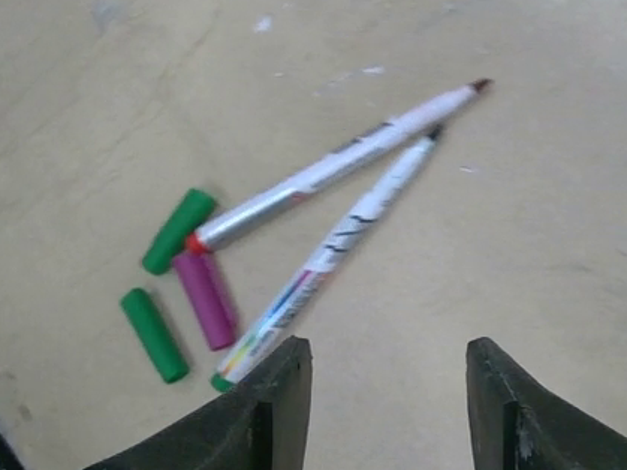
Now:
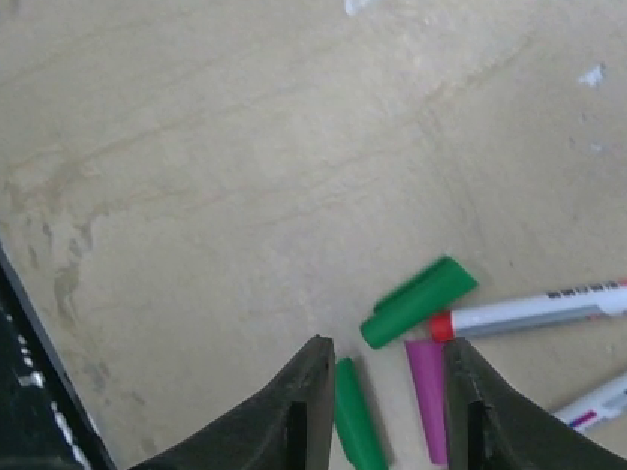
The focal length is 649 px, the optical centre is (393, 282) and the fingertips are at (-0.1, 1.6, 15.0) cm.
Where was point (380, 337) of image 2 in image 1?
[156, 264]
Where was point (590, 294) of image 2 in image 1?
[288, 181]
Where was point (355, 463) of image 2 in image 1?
[161, 370]
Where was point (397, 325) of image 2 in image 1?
[166, 251]
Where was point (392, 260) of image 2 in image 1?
[159, 204]
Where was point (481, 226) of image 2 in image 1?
[214, 159]
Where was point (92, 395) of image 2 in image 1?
out of view
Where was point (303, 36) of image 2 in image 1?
[71, 61]
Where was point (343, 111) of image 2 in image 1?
[107, 107]
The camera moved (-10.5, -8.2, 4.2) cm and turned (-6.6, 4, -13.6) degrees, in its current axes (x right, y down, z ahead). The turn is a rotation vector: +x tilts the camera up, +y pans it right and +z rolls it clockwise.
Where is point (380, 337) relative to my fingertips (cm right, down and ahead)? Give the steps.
In image 1: (156, 264)
Lens distortion: small
Corrected for the turn = (156, 264) rotated by (6.6, -4, 13.6) degrees = (120, 124)
Shift in x = 120 - 380 = -260 px
Pixels from centre = 120 - 393 = -273 px
Depth = (focal length * move right - pixels from centre * move ahead) / shift = (649 * (-10.5) - (-273) * 4.2) / (-260) = (-6814.5 - (-1146.6)) / (-260) = -5667.9 / (-260) = 21.8 cm
Right of the camera = (x - centre x) * depth / focal length = (380 - 393) * 21.8 / 649 = -0.4 cm
Down from the camera = (y - centre y) * depth / focal length = (337 - 282) * 21.8 / 649 = 1.8 cm
Offset = (right, down, depth) - fingertips = (-0.4, 1.8, 21.8) - (-0.1, 1.6, 15.0) = (-0.3, 0.2, 6.8) cm
Would the fingertips close on that exact spot? no
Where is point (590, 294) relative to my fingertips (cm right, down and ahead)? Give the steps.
In image 1: (288, 181)
Lens distortion: small
Corrected for the turn = (288, 181) rotated by (6.6, -4, 13.6) degrees = (275, 73)
Shift in x = 275 - 590 = -315 px
Pixels from centre = 275 - 393 = -118 px
Depth = (focal length * move right - pixels from centre * move ahead) / shift = (649 * (-10.5) - (-118) * 4.2) / (-315) = (-6814.5 - (-495.6)) / (-315) = -6318.9 / (-315) = 20.1 cm
Right of the camera = (x - centre x) * depth / focal length = (590 - 393) * 20.1 / 649 = 6.1 cm
Down from the camera = (y - centre y) * depth / focal length = (294 - 282) * 20.1 / 649 = 0.4 cm
Offset = (right, down, depth) - fingertips = (6.1, 0.4, 20.1) - (-0.1, 1.6, 15.0) = (6.2, -1.2, 5.1) cm
Would the fingertips close on that exact spot? no
